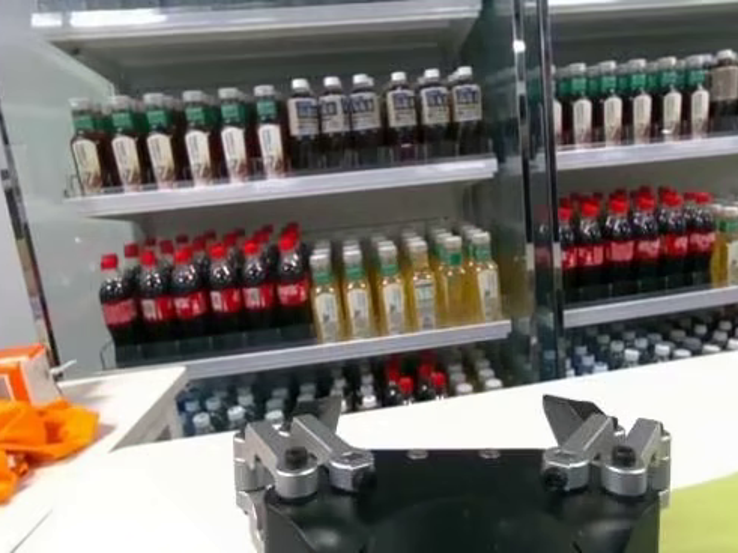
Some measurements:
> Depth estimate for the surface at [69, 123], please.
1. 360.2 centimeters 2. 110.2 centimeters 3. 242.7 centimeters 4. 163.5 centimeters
2. 110.2 centimeters
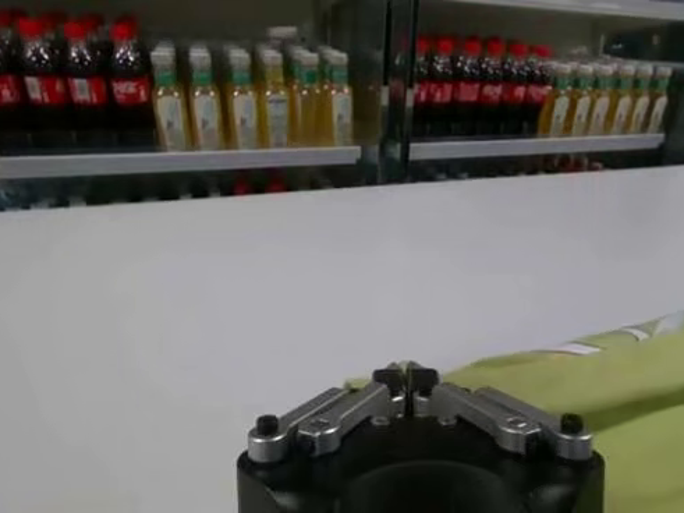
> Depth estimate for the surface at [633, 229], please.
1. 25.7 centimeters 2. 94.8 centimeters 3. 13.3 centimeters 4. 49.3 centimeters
4. 49.3 centimeters
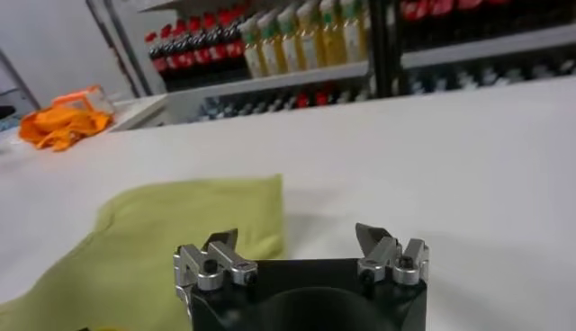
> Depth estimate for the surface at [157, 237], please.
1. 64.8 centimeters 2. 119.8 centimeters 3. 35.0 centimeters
3. 35.0 centimeters
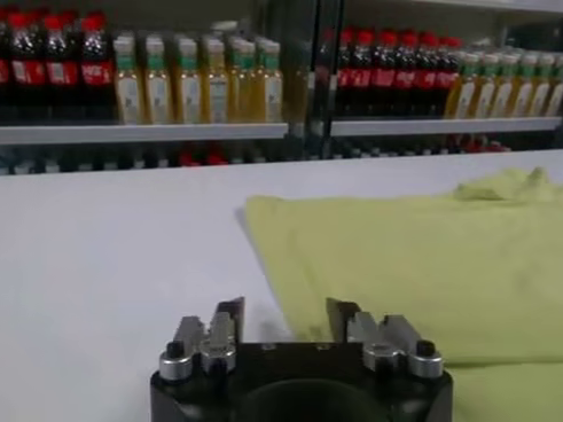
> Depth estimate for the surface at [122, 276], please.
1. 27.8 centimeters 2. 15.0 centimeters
1. 27.8 centimeters
